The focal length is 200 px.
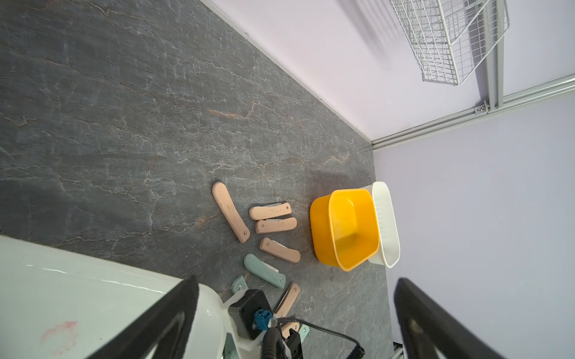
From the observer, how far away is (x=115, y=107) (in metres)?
0.245

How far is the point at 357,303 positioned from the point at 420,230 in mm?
388

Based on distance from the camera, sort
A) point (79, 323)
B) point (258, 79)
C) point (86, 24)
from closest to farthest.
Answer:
point (79, 323) < point (86, 24) < point (258, 79)

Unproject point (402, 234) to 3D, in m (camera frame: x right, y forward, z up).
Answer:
(0.437, 0.789, -0.209)

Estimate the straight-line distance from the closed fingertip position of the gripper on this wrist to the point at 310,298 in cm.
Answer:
38.1

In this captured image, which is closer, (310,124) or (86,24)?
(86,24)

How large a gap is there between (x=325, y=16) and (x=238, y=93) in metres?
0.251

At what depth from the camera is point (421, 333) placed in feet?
0.263

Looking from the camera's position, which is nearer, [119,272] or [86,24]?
[119,272]

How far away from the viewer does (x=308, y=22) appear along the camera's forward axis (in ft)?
1.451

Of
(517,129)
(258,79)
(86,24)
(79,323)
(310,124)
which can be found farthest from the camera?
(517,129)

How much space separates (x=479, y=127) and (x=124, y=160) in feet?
3.205

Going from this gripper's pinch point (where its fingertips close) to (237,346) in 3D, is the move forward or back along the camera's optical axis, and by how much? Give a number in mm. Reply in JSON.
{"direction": "forward", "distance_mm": 99}

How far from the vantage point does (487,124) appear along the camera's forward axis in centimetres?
68.4

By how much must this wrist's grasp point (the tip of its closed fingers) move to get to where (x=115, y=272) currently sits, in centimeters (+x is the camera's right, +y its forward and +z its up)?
(-18.6, 11.9, -4.5)

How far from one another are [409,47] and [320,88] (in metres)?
0.239

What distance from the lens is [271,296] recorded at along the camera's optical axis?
0.355 m

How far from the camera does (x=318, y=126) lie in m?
0.581

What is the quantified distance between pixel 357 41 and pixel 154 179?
0.510m

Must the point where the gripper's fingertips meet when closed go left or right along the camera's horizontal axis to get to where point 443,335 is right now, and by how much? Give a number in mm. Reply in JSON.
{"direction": "right", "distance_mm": 50}

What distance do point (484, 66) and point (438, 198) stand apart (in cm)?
40.5

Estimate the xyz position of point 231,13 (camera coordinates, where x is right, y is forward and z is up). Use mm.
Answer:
(-120, 413, 314)

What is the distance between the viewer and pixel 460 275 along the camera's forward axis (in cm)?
65.6

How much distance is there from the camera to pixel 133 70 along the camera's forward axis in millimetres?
266

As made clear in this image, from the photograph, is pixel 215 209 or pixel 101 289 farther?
pixel 215 209

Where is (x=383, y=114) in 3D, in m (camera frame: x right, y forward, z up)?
(0.342, 0.739, 0.214)

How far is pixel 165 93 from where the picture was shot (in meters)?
0.290
